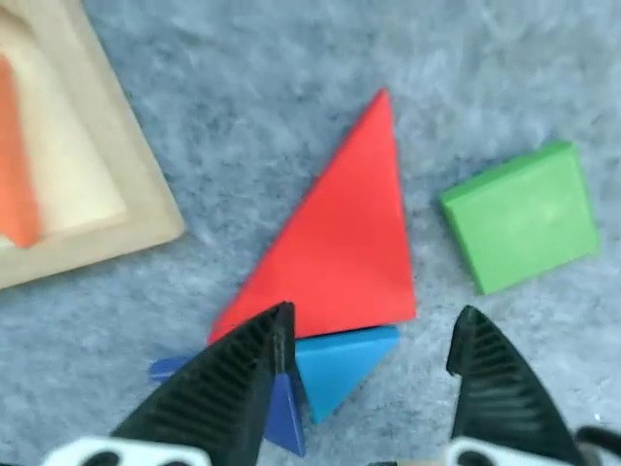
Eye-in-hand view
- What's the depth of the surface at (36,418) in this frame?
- 16.2 centimeters
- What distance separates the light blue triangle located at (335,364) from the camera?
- 13.9 centimeters
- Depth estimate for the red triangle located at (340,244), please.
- 12.3 centimeters
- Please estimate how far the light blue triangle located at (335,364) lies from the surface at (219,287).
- 4.4 centimeters
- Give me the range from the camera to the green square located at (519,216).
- 11.6 centimeters
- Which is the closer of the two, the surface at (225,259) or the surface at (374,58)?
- the surface at (374,58)
